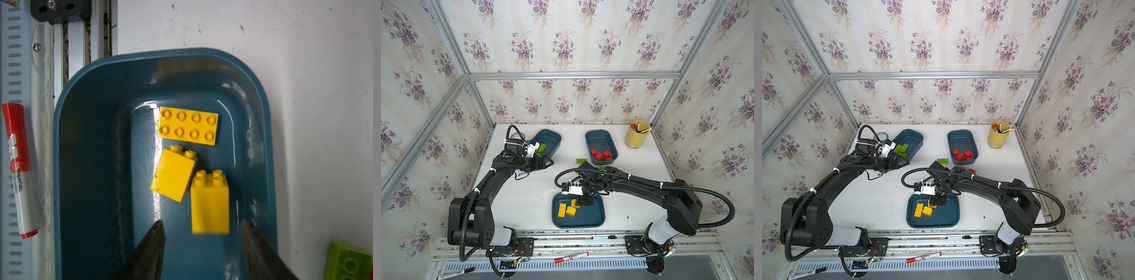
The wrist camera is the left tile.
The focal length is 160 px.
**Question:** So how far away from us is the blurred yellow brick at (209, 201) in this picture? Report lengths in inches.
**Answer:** Looks like 5.1 inches.

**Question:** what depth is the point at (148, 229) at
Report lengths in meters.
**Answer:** It's roughly 0.187 meters from the lens.

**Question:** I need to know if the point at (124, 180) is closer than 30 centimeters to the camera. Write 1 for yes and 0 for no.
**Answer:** 1

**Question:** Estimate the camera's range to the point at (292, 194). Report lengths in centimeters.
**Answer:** The depth is 15.8 centimeters.

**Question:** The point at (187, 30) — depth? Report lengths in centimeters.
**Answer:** Around 18.2 centimeters.

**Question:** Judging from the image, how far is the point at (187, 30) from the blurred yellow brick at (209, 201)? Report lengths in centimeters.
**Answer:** About 17.7 centimeters.

